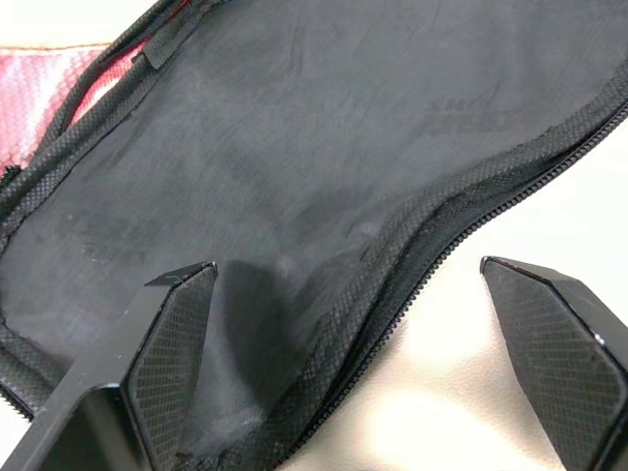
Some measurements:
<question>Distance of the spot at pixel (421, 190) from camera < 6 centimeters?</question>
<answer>no</answer>
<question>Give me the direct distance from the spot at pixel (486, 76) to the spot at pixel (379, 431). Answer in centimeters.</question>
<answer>10.4 centimeters</answer>
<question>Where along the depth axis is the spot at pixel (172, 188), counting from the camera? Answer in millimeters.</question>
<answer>125 millimeters</answer>
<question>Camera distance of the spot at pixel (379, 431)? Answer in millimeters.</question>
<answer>95 millimeters</answer>
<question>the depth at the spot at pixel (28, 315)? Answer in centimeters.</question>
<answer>11.5 centimeters</answer>
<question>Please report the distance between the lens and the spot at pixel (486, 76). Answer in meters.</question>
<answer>0.122 meters</answer>
